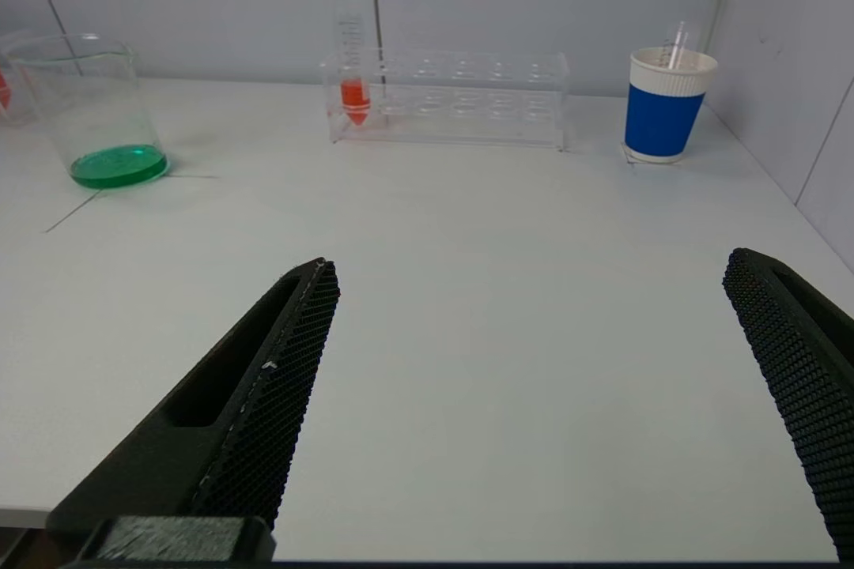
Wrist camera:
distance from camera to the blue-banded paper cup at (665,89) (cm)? 45 centimetres
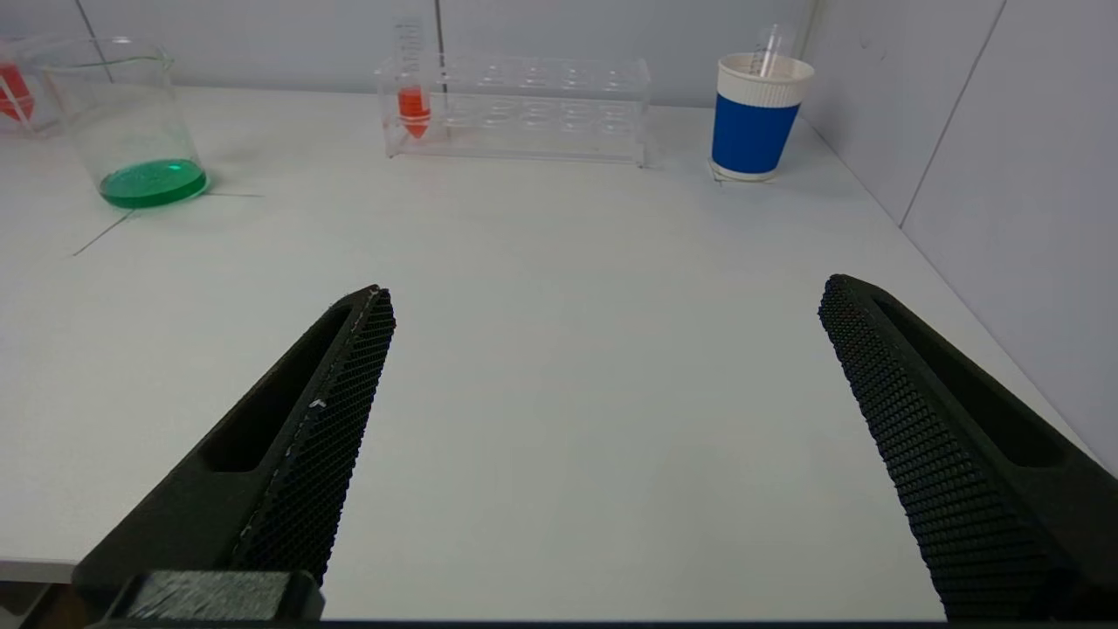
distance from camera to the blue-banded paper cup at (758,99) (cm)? 45 centimetres
